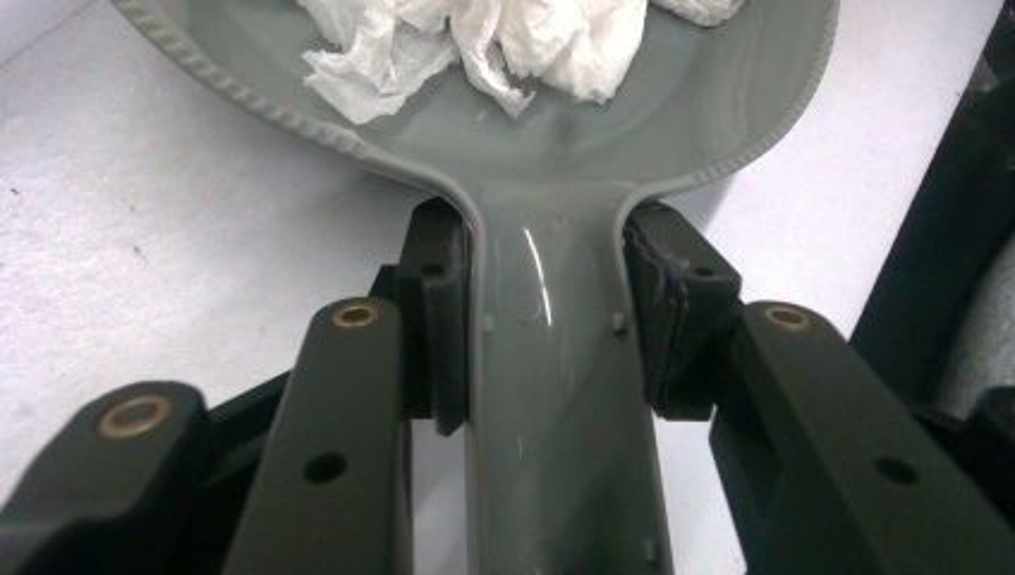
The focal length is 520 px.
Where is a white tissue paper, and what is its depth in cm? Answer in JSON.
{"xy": [558, 41], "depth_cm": 11.9}
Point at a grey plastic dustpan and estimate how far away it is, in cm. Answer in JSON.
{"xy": [544, 176], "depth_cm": 11.3}
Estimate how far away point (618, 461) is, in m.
0.078
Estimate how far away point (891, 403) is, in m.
0.060
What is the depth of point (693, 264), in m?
0.080
